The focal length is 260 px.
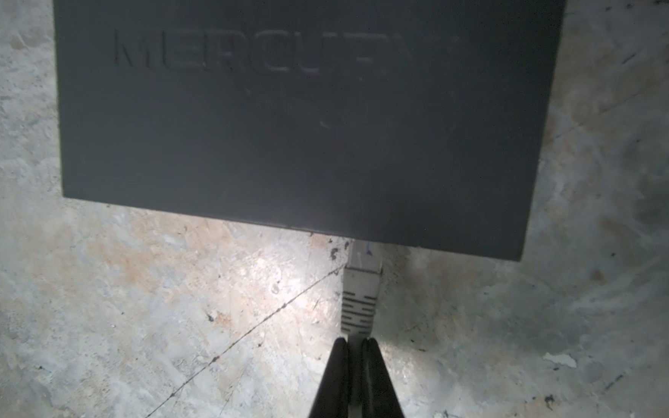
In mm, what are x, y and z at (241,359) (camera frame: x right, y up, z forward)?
(-43, -66, 125)

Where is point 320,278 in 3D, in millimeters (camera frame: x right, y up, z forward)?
(-5, -28, 110)

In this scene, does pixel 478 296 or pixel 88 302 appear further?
pixel 88 302

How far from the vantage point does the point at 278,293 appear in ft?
0.380

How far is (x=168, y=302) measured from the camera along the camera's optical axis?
13.1 centimetres

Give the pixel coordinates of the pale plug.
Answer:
(359, 293)

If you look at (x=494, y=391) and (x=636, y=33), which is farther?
(x=494, y=391)

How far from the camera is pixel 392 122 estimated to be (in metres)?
0.078

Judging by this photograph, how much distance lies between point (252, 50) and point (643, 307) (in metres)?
0.158

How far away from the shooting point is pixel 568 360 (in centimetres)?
9.1

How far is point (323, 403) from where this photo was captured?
0.065 m

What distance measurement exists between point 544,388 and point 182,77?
170 millimetres

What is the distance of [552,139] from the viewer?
0.275 ft

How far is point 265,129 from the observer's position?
0.086m

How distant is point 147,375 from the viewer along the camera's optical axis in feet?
0.457

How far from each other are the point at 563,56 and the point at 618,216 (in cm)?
5.5

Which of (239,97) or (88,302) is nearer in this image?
(239,97)

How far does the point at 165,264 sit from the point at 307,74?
0.107 m
